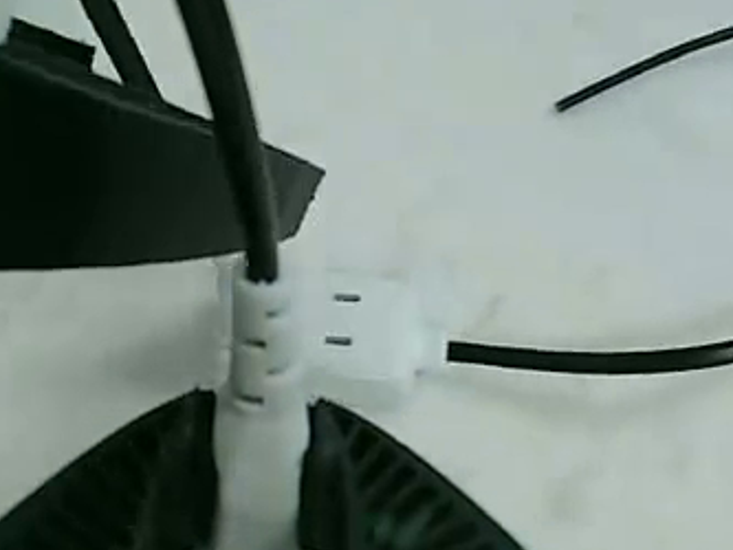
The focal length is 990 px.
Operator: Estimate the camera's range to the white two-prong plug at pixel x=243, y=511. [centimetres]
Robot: approx. 12 centimetres
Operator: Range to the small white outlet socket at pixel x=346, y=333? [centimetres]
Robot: approx. 24 centimetres
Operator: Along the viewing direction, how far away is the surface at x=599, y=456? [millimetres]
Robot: approx. 235 millimetres
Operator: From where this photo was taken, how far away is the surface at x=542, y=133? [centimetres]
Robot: approx. 29 centimetres
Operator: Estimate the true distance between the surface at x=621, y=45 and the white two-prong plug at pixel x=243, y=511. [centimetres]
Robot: approx. 22 centimetres
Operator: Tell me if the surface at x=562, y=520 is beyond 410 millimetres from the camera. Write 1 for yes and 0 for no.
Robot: 0
